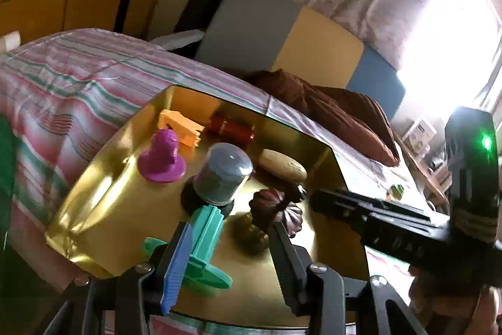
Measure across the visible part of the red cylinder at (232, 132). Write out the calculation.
Real span ≈ 7.0 cm
Endpoints: (208, 123), (252, 139)
Span in the image = √((252 - 208)² + (139 - 123)²) = 47 px
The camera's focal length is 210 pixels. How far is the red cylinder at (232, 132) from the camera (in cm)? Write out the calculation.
Depth = focal length · real span / span in the image = 210 · 7.0 / 47 = 31.3 cm
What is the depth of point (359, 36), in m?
0.830
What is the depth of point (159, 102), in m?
0.271
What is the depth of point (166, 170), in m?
0.231
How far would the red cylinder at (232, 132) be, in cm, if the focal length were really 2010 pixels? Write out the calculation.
Depth = focal length · real span / span in the image = 2010 · 7.0 / 47 = 299.4 cm
